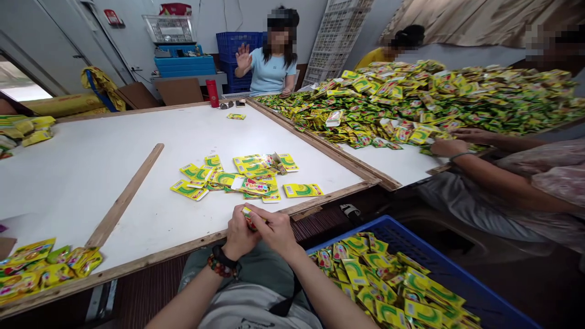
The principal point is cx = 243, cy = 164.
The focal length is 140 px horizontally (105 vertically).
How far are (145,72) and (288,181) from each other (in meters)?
2.86

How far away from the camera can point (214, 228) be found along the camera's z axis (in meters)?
0.38

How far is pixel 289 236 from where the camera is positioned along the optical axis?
25.8 cm

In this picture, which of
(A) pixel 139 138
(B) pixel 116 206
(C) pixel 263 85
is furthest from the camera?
(C) pixel 263 85

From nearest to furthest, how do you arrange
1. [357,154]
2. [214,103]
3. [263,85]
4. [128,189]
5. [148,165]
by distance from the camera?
[128,189]
[148,165]
[357,154]
[214,103]
[263,85]

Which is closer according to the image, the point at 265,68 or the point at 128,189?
the point at 128,189

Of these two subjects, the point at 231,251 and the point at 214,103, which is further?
the point at 214,103

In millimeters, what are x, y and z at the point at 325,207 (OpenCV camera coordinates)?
(633, 440, 1109)

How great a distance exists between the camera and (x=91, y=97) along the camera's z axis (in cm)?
151.1

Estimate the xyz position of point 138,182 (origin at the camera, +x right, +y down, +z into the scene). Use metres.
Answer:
(-0.372, 0.084, 0.503)

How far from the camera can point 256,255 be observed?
0.41 m

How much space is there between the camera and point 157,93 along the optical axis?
2239mm

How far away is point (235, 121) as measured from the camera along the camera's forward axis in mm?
894

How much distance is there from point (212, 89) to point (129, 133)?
2.159ft

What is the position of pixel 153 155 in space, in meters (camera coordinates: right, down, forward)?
(-0.381, -0.052, 0.605)

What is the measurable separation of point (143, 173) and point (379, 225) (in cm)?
115.7

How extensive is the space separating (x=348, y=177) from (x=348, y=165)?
2.52 inches

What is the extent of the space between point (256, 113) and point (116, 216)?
924 millimetres

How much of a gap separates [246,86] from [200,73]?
67.7 centimetres

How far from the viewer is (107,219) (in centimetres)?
38.1

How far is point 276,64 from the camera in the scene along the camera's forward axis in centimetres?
109.7

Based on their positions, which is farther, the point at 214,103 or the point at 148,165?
the point at 214,103

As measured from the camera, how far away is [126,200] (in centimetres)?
44.0
